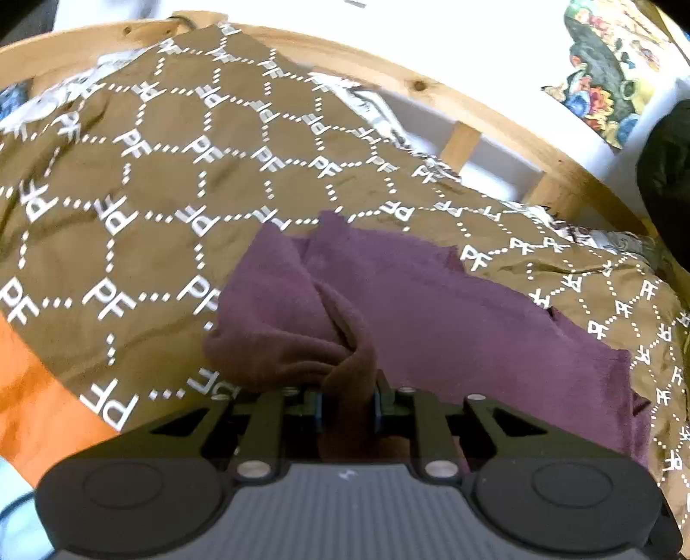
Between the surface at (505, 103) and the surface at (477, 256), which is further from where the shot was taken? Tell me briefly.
Farther: the surface at (505, 103)

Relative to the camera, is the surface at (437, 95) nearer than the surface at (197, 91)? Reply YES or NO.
NO

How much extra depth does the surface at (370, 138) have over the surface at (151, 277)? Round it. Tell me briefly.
It's 8 inches deeper.

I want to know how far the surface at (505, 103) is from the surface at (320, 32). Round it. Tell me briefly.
Roughly 14 inches.

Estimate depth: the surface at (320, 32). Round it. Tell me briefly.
That's 17 inches.

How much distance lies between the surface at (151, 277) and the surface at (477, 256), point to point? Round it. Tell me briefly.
About 13 inches.

